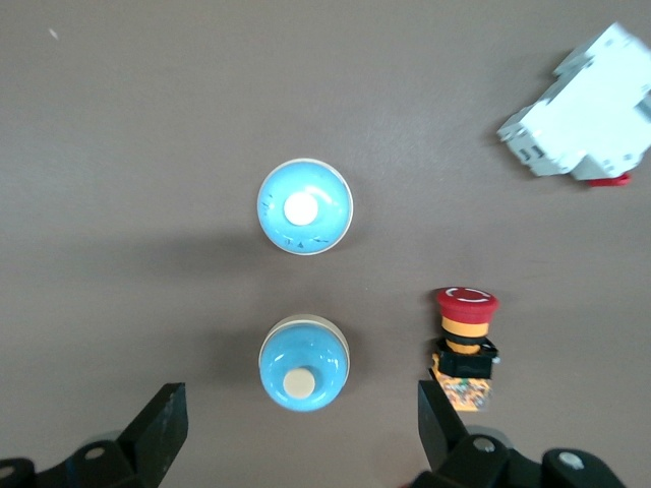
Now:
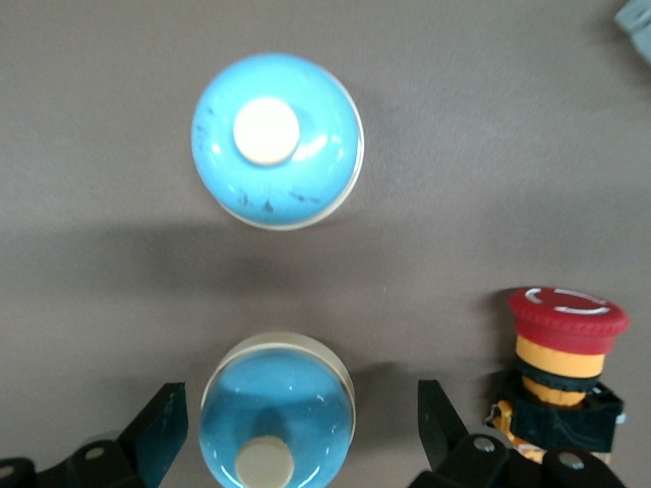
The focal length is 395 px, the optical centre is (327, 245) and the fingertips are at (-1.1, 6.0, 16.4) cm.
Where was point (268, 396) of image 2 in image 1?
[300, 348]
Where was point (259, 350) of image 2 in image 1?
[295, 323]
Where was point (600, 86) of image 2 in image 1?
[491, 170]
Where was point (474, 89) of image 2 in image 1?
[418, 171]
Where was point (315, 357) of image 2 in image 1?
[326, 328]
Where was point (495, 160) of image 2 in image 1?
[431, 212]
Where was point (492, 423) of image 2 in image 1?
[431, 368]
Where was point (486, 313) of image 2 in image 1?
[426, 303]
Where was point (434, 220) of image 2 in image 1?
[395, 247]
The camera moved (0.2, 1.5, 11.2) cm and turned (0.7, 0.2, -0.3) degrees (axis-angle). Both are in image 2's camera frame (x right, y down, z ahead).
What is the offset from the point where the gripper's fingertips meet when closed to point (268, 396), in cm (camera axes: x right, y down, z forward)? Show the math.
In image 1: (300, 348)
Lens distortion: small
With the camera's turn undone = (300, 348) rotated by (-0.7, -0.2, 0.3) degrees = (298, 353)
Parallax in y = 353 − 396 = -43 px
Pixels from centre = 353 − 245 = 108 px
Depth = (focal length × move down − pixels from centre × move ahead) ÷ parallax = (395 × 1.5 − 108 × 11.2) ÷ (-43) = (592.5 − 1209.6) ÷ (-43) = -617.1 ÷ (-43) = 14.4 cm
Right of the camera = (x − centre x) × depth ÷ focal length = (268 − 327) × 14.4 ÷ 395 = -2.2 cm
Down from the camera = (y − centre y) × depth ÷ focal length = (396 − 245) × 14.4 ÷ 395 = 5.5 cm
From the fingertips = (right, down, depth) − fingertips = (-2.2, 5.5, 14.4) − (-1.1, 6.0, 16.4) = (-1.1, -0.5, -2.0) cm
Between the fingers? yes
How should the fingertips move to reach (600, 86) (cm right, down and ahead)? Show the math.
In image 1: (491, 170)
Lens distortion: small
With the camera's turn undone = (491, 170) rotated by (-0.7, -0.2, 0.3) degrees = (489, 176)
Parallax in x = 489 − 600 = -111 px
Pixels from centre = 489 − 327 = 162 px
Depth = (focal length × move right − pixels from centre × move ahead) ÷ parallax = (395 × 0.2 − 162 × 11.2) ÷ (-111) = (79 − 1814.4) ÷ (-111) = -1735.4 ÷ (-111) = 15.6 cm
Right of the camera ≈ 10.9 cm
Down from the camera ≈ -6.4 cm
From the fingertips = (right, down, depth) − fingertips = (10.9, -6.4, 15.6) − (-1.1, 6.0, 16.4) = (12.0, -12.4, -0.8) cm
Between the fingers? no
